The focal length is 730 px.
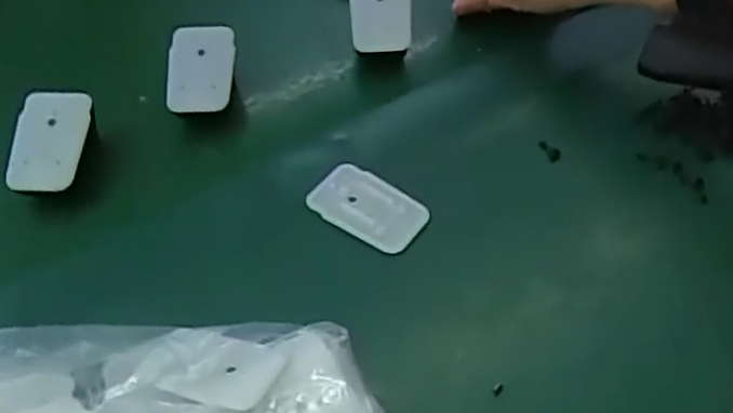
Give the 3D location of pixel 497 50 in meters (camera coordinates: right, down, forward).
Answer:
(0.099, -0.118, 0.553)

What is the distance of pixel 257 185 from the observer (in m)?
0.49

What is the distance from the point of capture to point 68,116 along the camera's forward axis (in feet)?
1.47

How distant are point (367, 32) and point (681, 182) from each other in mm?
261

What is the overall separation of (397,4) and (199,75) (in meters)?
0.16

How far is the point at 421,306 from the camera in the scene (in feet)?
1.76

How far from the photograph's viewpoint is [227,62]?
0.49 m

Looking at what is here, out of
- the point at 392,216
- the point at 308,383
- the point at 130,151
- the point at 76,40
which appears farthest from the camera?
the point at 76,40

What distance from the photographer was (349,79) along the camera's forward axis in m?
0.51

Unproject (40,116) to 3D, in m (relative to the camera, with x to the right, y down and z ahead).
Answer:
(-0.200, -0.055, 0.449)

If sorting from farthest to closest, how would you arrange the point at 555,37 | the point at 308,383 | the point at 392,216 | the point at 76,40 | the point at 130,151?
1. the point at 76,40
2. the point at 555,37
3. the point at 130,151
4. the point at 392,216
5. the point at 308,383

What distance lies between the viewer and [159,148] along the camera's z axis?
485 millimetres

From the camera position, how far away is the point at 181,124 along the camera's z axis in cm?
48.0

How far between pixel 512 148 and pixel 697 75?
0.12 metres

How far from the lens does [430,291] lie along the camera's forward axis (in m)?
0.53

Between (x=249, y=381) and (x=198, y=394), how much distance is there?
0.080ft

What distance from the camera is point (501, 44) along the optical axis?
55.4cm

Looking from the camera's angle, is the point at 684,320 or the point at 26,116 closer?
the point at 26,116

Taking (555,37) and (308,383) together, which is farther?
(555,37)

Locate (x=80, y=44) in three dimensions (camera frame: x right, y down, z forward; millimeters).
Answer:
(-271, -153, 693)

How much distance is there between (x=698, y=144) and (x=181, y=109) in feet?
1.13

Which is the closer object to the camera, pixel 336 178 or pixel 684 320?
pixel 336 178

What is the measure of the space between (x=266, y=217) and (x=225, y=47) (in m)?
0.12
